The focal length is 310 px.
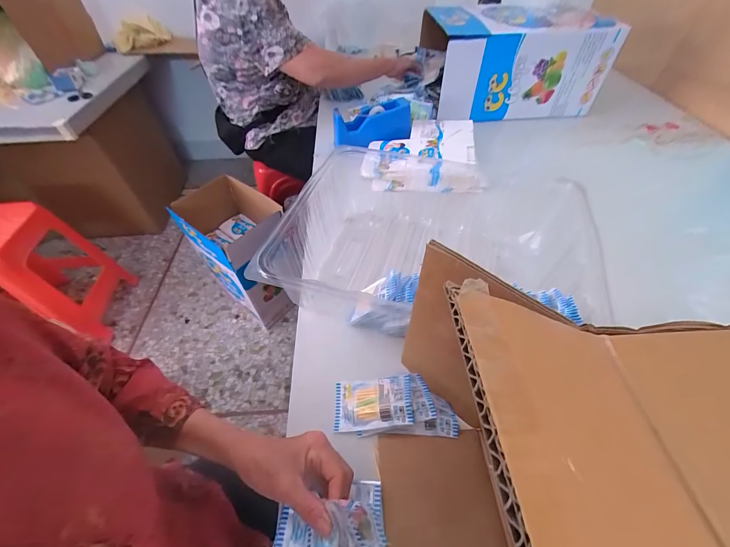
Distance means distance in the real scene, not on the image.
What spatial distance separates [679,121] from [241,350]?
1.594m

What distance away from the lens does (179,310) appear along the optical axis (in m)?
1.289

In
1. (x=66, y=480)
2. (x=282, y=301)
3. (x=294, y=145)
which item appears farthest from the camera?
(x=282, y=301)

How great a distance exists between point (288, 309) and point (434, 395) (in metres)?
0.954

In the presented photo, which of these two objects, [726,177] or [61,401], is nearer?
[61,401]

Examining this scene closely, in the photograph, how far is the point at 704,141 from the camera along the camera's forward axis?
82.4 cm

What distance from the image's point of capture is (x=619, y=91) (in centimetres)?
90.3

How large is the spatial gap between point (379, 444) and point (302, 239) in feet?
1.055

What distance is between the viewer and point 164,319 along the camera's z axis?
4.172 feet

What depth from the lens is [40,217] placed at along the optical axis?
1.012 metres

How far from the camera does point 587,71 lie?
2.800ft

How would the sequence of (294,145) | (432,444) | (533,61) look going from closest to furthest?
(432,444) → (533,61) → (294,145)

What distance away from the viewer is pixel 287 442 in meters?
0.330

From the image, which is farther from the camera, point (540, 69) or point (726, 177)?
point (540, 69)

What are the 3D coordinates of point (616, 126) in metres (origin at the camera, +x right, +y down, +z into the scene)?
(0.739, -0.432, 0.905)

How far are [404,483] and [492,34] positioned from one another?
0.936 m

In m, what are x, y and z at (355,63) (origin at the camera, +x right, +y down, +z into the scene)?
(-0.026, -0.569, 0.833)

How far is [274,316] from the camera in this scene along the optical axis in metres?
1.258

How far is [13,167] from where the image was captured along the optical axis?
1.193m

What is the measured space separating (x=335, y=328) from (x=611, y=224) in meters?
0.691

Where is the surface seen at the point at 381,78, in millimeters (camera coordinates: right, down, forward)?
(49, -580, 915)

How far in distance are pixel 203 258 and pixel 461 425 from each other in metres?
0.988

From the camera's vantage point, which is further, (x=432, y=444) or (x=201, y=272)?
(x=201, y=272)
